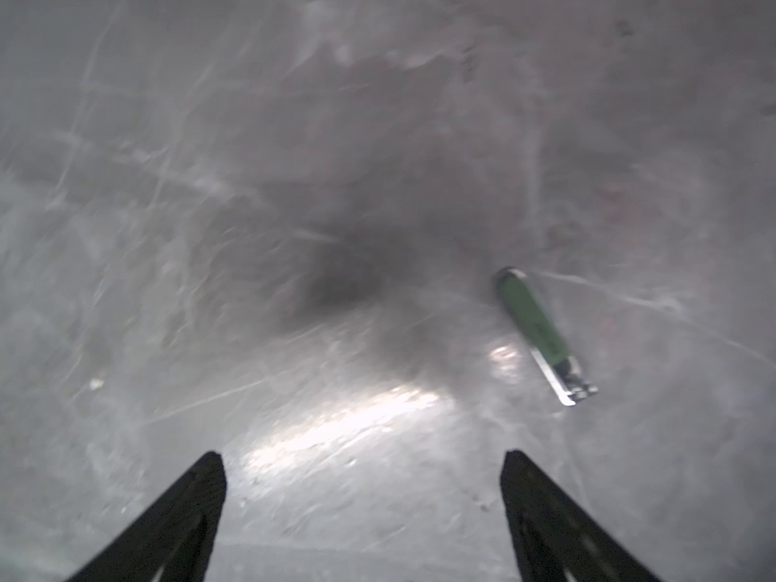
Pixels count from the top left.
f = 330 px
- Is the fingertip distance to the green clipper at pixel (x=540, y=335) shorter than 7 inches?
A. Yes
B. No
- A.
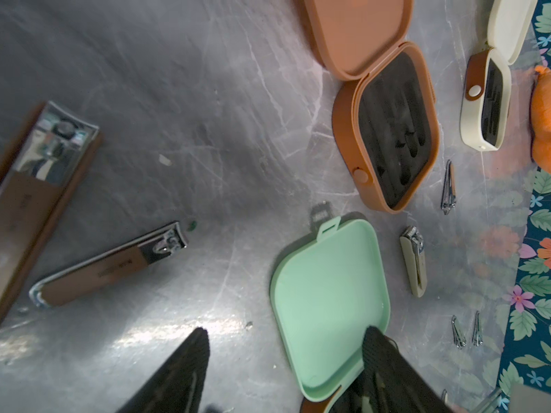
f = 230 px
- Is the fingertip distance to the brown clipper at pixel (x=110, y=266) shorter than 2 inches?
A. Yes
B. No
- B.
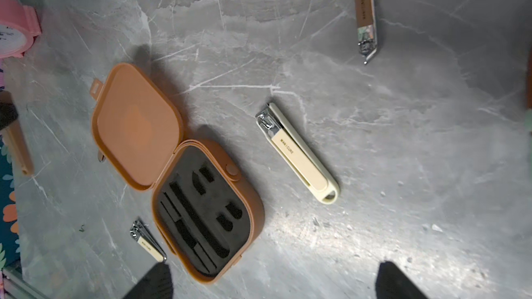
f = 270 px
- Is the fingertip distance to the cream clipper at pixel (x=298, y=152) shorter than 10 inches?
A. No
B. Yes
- B.
